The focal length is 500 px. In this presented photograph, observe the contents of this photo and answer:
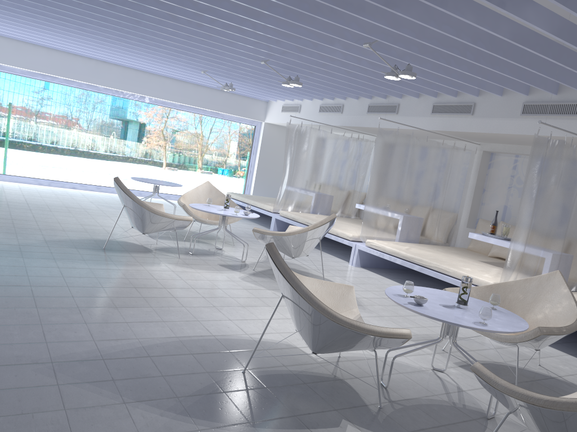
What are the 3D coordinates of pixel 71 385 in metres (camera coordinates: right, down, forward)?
(-1.02, 0.80, 2.35)

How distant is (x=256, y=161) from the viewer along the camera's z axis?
448 inches

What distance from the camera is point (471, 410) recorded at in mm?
2833

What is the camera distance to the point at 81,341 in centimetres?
284

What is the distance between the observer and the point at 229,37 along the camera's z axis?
5668 millimetres

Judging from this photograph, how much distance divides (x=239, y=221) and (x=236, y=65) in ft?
9.51

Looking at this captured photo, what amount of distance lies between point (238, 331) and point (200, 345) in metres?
0.41

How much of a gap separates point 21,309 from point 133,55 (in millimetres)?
6003

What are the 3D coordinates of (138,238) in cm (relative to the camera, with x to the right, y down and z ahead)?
(-180, 27, 600)

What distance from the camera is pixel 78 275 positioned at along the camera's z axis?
4073 mm

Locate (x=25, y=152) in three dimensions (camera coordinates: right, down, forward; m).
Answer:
(-5.49, -1.34, 10.44)

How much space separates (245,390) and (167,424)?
537 mm

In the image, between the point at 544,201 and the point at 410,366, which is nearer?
the point at 410,366

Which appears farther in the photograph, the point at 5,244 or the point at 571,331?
the point at 5,244

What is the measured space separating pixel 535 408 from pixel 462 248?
19.0 feet

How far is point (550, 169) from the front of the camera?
15.8ft

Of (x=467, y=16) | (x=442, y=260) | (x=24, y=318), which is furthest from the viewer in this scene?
(x=442, y=260)

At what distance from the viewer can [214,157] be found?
12636 millimetres

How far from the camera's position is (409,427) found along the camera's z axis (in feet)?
8.25

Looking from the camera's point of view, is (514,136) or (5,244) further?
(514,136)

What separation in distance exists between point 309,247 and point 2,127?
799cm

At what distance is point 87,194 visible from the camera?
9115mm

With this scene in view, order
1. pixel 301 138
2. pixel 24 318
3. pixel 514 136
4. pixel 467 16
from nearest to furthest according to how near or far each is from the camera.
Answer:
1. pixel 24 318
2. pixel 467 16
3. pixel 514 136
4. pixel 301 138
